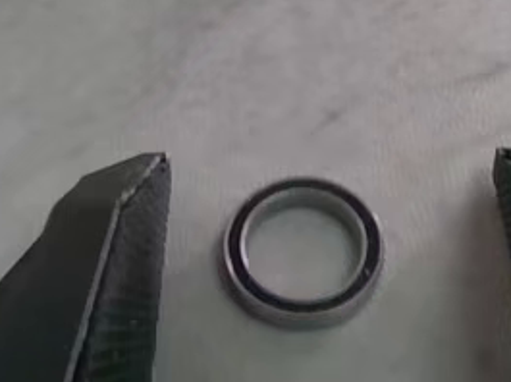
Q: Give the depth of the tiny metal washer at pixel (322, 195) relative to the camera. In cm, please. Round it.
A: ~11 centimeters
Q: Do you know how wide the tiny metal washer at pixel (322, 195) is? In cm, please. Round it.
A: ~2 centimeters
